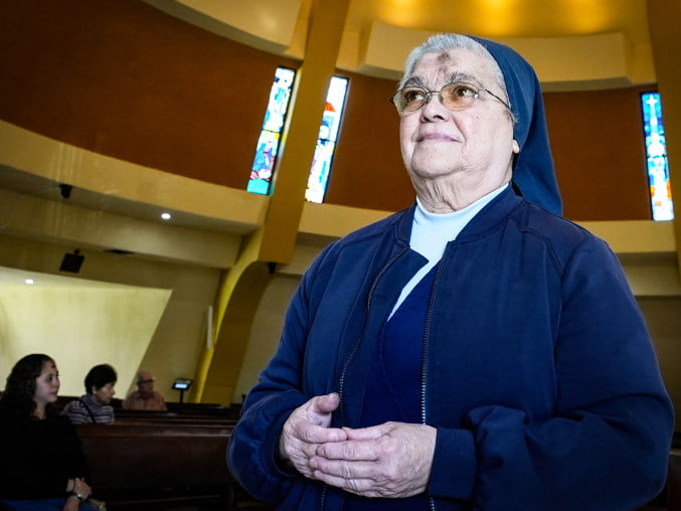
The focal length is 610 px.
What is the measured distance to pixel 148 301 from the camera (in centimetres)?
935

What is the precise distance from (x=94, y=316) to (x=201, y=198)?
3232mm

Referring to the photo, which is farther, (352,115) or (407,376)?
(352,115)

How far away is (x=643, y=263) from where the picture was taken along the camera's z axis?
847 cm

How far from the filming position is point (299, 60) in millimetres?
8392

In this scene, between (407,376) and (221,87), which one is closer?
(407,376)

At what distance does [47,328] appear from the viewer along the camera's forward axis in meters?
10.1

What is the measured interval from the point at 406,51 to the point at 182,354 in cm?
558

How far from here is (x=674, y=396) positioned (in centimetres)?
871

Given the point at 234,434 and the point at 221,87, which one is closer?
the point at 234,434

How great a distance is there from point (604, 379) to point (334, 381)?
1.38 ft

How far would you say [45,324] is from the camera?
10114mm

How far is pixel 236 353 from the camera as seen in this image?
9.06 metres

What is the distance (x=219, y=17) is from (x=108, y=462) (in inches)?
214

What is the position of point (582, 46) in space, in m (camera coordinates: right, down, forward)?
(3.32, -2.86, 8.30)

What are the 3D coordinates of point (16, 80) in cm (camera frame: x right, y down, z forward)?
(-357, -193, 670)

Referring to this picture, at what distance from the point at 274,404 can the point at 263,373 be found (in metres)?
0.16

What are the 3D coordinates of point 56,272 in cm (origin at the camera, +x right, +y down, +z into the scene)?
(-390, 23, 835)

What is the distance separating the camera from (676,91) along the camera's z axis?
7.63 metres

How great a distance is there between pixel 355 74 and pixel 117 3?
336cm

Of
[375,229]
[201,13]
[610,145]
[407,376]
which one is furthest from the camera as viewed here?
[610,145]

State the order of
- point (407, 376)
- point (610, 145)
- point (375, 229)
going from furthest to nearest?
point (610, 145) > point (375, 229) > point (407, 376)

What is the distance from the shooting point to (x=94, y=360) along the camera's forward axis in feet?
31.3
